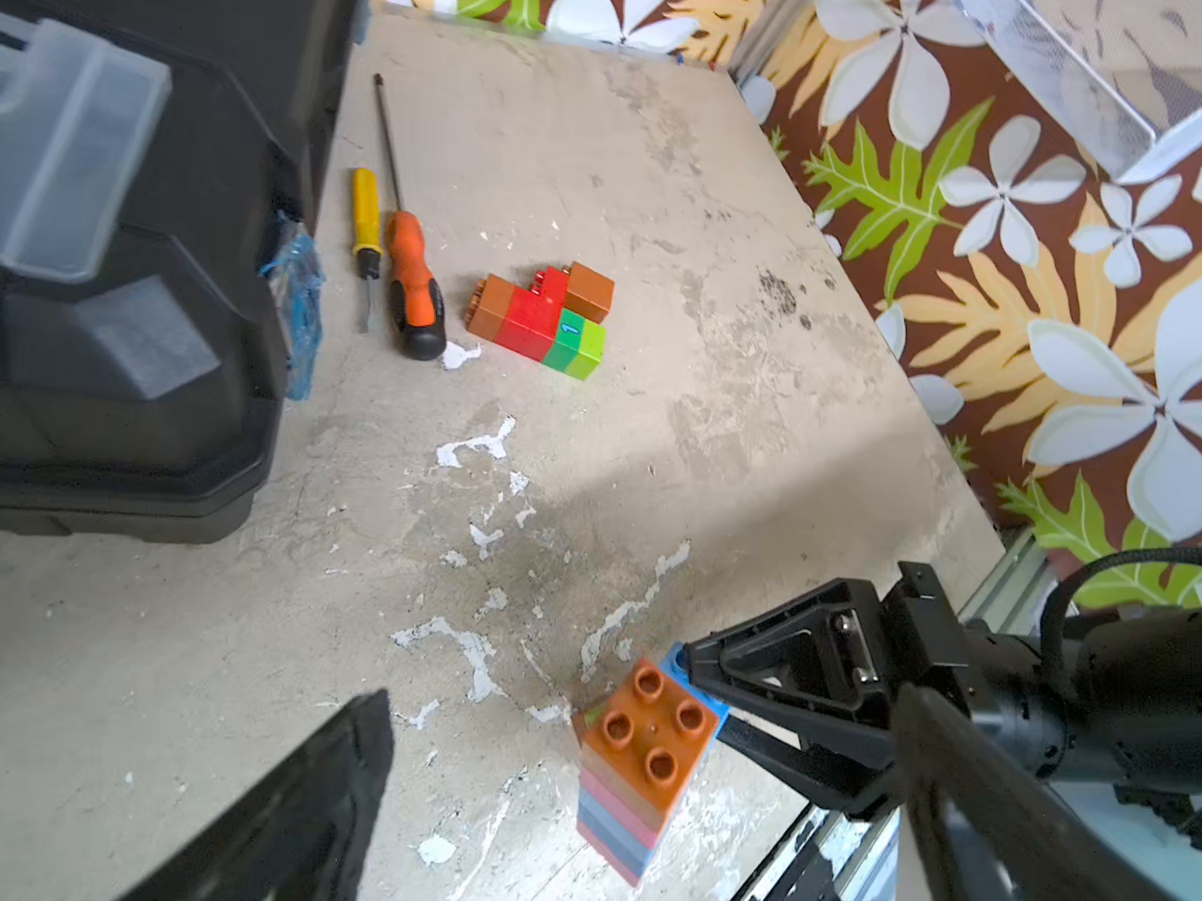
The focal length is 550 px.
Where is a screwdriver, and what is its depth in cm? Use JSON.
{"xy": [365, 184], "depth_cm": 39.2}
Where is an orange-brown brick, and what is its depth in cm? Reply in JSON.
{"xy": [648, 731], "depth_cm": 16.9}
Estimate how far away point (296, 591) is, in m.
0.290
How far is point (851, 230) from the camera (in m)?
0.789
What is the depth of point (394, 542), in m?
0.323
